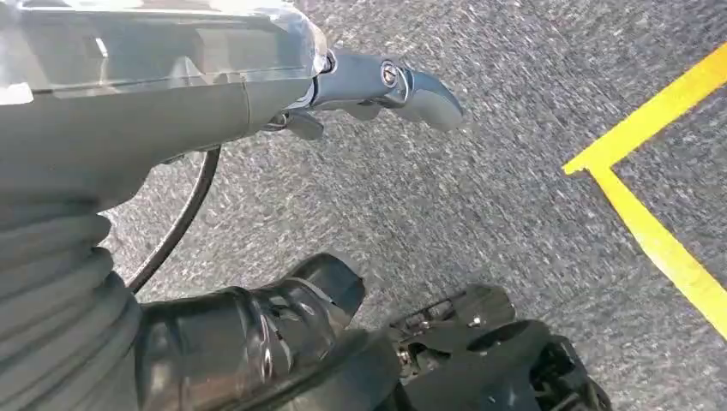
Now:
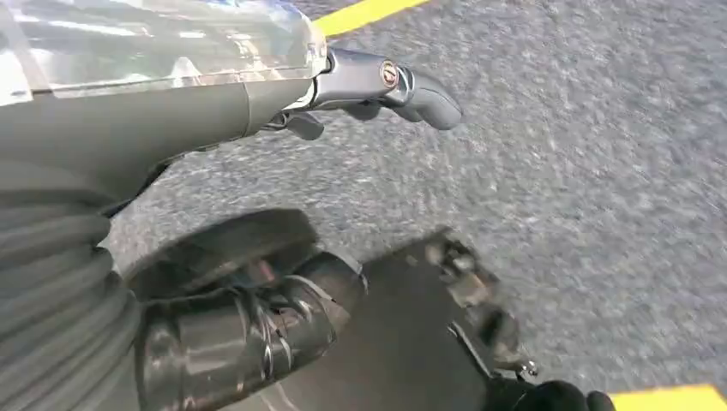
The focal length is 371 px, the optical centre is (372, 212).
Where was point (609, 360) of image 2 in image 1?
out of view
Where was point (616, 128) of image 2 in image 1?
out of view
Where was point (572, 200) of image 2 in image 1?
[672, 288]
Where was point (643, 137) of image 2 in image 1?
out of view
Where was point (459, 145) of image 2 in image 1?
[544, 207]
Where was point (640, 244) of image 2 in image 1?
out of view
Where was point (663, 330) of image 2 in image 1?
out of view
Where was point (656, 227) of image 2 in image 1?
out of view
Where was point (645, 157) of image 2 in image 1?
out of view
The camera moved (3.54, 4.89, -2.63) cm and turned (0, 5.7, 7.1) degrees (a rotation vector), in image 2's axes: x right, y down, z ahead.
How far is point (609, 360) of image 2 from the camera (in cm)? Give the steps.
In image 1: out of view, so can't triangulate
Estimated depth ≈ 37.1 cm
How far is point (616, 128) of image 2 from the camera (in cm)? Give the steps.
In image 1: out of view, so can't triangulate
Estimated depth ≈ 37.3 cm
